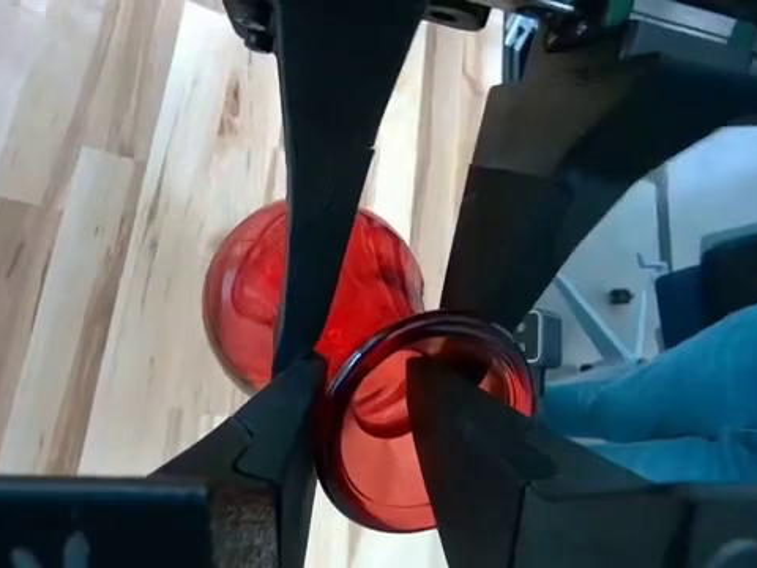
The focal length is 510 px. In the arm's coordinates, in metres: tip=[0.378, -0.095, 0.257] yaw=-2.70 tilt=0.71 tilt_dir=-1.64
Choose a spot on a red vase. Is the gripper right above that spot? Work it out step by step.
Red vase: pixel (245, 270)
Where the gripper would land: (373, 377)
Error right in the image: about -0.023 m
Error up in the image: about 0.029 m
Image right, in the arm's axes = (cos(yaw), sin(yaw)) = (cos(-2.70), sin(-2.70)) = (-0.904, -0.427)
Image up, in the arm's axes = (-sin(yaw), cos(yaw)) = (0.427, -0.904)
Move = error right * image right + error up * image up = -0.023 * (-0.904, -0.427) + 0.029 * (0.427, -0.904) = (0.033, -0.016) m
Goal = tip + move = (0.378, -0.095) + (0.033, -0.016) = (0.411, -0.111) m
Length of the move = sqrt(0.033^2 + (-0.016)^2) = 0.037 m
Lined up (within 0.02 m)? 0.037 >= 0.02, so no
